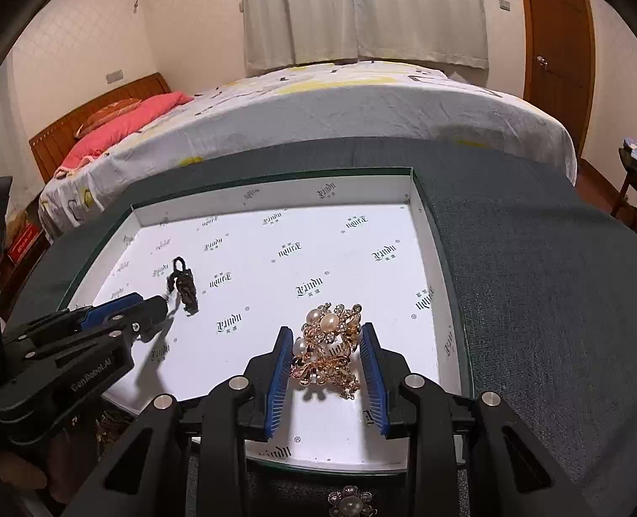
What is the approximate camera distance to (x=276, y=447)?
10.2cm

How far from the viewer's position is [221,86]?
158.9 cm

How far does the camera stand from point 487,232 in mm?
183

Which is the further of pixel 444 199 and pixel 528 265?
pixel 444 199

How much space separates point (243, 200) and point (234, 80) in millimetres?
1961

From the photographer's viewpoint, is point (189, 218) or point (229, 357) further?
point (189, 218)

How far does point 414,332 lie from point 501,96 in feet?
1.903

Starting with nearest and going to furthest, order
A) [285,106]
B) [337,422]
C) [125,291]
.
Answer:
[337,422] < [125,291] < [285,106]

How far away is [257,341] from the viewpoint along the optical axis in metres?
0.148

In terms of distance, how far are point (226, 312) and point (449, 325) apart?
0.139 m

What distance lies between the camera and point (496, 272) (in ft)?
0.505

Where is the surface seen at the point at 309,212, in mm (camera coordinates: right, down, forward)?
(-9, -42, 231)

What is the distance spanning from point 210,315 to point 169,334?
37mm

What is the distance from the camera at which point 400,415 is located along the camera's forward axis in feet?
0.206

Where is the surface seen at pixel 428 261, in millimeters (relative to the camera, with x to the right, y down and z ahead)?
(72, 2, 158)

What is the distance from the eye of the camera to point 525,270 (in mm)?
149

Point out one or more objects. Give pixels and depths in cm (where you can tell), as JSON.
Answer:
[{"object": "cord", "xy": [184, 286]}, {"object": "small pearl flower brooch", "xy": [350, 502]}, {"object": "tray", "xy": [272, 195], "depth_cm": 23.5}]

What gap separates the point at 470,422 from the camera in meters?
0.057
